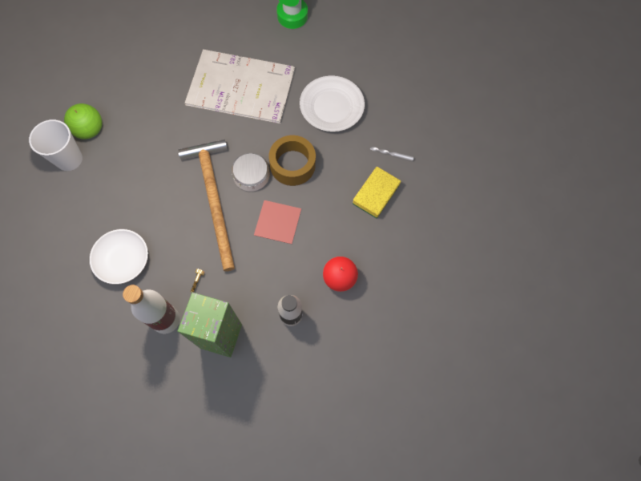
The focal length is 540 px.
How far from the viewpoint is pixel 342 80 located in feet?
4.33

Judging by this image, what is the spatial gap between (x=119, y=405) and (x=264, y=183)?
1.825 ft

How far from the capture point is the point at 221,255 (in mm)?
1161

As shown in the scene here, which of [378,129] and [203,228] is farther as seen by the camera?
[378,129]

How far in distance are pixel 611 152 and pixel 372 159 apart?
579mm

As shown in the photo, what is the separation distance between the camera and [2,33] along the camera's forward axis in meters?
1.37

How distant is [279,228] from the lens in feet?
3.95

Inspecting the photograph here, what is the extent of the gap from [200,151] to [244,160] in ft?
0.36

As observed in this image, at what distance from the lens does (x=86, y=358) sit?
43.42 inches

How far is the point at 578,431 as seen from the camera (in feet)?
3.53

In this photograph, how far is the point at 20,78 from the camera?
1.32m

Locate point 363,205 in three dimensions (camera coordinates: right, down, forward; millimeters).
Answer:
(96, -78, 1204)

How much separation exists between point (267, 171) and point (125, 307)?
427 millimetres

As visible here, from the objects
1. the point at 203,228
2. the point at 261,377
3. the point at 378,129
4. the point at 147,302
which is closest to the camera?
the point at 147,302

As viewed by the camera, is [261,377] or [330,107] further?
[330,107]

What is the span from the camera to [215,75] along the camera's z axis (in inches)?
52.29

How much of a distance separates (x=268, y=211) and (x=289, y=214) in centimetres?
5.0

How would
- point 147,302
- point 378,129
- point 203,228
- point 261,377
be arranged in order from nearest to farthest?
point 147,302
point 261,377
point 203,228
point 378,129

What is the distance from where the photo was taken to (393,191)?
121.6 cm

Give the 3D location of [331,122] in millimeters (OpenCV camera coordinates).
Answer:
(26, -286, 1298)

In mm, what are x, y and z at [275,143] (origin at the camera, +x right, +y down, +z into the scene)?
(-104, -221, 1225)

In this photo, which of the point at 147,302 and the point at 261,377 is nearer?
the point at 147,302

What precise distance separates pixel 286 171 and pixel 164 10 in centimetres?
59.1
